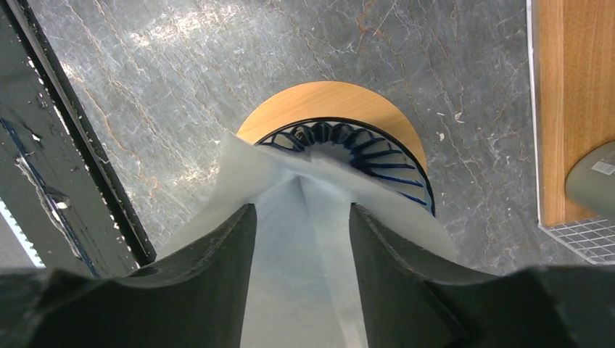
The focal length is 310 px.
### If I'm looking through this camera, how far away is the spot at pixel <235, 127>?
Seen from the camera, the spot at pixel <235, 127> lies at a depth of 327 mm.

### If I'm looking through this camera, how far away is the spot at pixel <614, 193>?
Seen from the camera, the spot at pixel <614, 193> lies at a depth of 266 mm.

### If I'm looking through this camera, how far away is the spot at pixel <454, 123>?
Seen from the camera, the spot at pixel <454, 123> lies at a depth of 317 mm.

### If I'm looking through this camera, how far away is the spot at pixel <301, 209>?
Seen from the camera, the spot at pixel <301, 209> lies at a depth of 156 mm.

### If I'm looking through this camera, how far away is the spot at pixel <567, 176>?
Seen from the camera, the spot at pixel <567, 176> lies at a depth of 317 mm.

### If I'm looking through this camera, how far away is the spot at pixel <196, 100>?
Seen from the camera, the spot at pixel <196, 100> lies at a depth of 319 mm.

